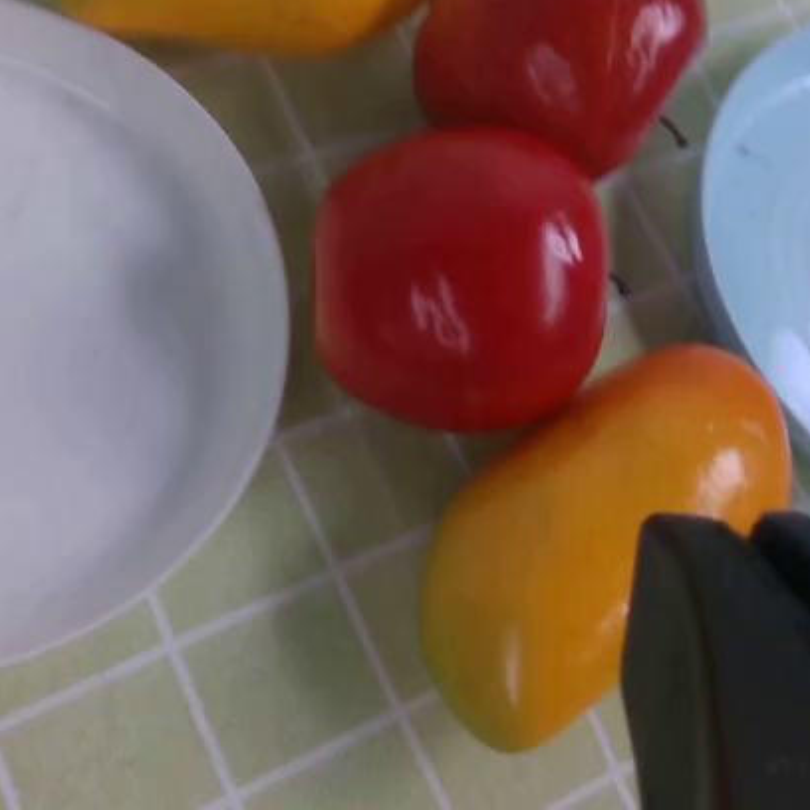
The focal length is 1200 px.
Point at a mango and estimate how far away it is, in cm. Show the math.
Position in the image: (683, 431)
Opposite edges: (440, 691), (747, 367)
Span in the image = √((747 − 440)² + (691 − 367)²) = 446 px
Real span ≈ 11.6 cm
Distance from the camera = focal length × real span ÷ span in the image = 1200 × 11.6 ÷ 446 = 31.2 cm
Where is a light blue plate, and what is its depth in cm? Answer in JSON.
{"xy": [807, 269], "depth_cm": 37.9}
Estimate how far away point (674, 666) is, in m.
0.100
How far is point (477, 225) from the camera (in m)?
0.282
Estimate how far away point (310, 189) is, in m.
0.356
